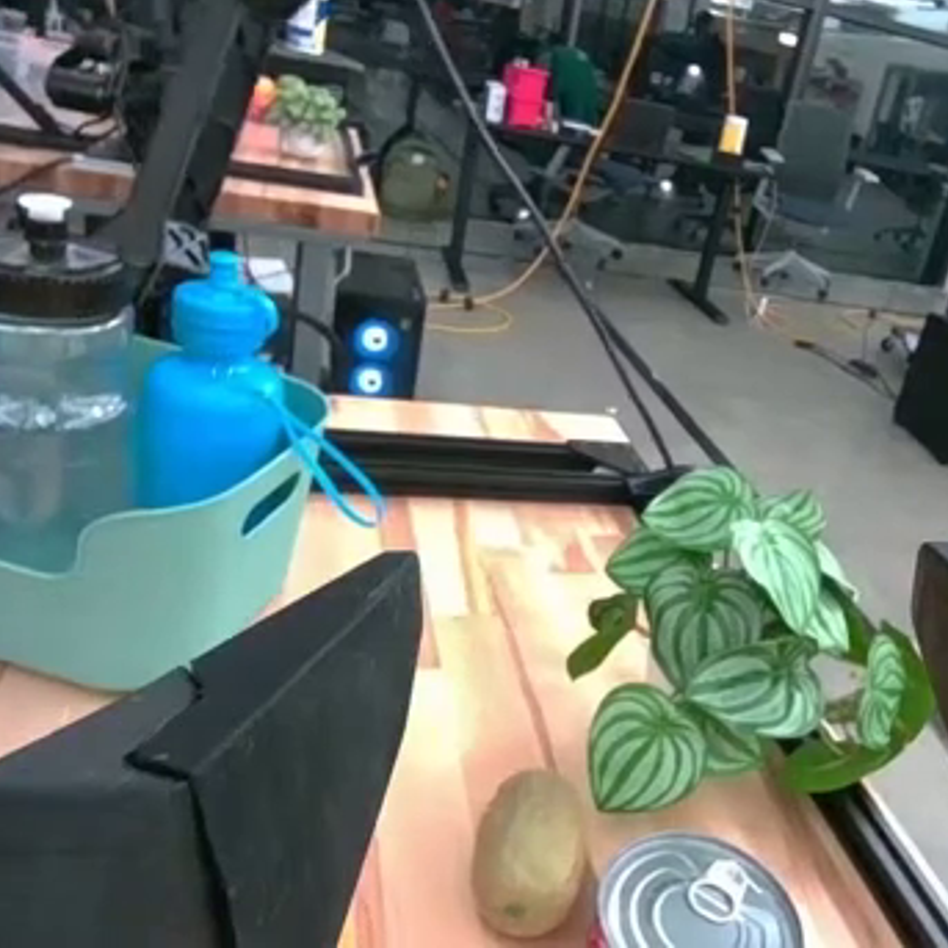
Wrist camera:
1. The container at (x=692, y=894) lands on which side, right or left, if the image is flipped top-to-bottom?
right
2. Suppose a fan blew on the container at (x=692, y=894) from the side that faces the centre of the picture. Which way would it get pushed, left or right?
right
